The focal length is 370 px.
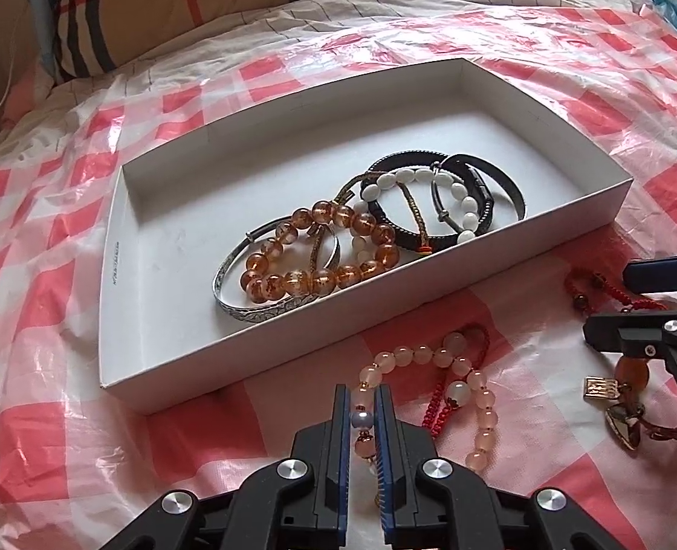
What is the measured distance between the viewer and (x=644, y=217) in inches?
7.05

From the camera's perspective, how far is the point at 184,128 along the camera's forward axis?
1.185 feet

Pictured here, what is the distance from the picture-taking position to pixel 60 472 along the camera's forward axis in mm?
121

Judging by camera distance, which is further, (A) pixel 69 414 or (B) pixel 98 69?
(B) pixel 98 69

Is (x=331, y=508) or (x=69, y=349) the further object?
(x=69, y=349)

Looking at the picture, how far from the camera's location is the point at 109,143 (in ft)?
1.228

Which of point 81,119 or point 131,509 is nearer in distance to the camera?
point 131,509

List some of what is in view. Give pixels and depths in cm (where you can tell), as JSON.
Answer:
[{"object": "pale pink bead bracelet", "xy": [456, 381]}, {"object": "gold pendant", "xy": [601, 390], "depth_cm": 12.2}, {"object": "white tray", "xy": [117, 272], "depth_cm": 18.5}]

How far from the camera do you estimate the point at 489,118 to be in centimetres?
26.4

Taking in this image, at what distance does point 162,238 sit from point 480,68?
0.900 feet

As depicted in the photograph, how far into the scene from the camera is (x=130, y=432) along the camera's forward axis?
0.472ft

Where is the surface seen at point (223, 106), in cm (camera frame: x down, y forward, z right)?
(-18.8, 37.1, -12.8)

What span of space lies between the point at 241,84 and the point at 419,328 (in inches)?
15.61

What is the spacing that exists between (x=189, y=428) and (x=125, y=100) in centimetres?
49.2

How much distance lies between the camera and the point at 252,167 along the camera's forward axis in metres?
0.256

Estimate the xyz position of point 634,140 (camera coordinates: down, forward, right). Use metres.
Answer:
(-0.114, 0.213, 0.232)

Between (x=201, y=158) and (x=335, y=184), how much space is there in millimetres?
108

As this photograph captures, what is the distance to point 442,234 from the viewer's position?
0.181 metres
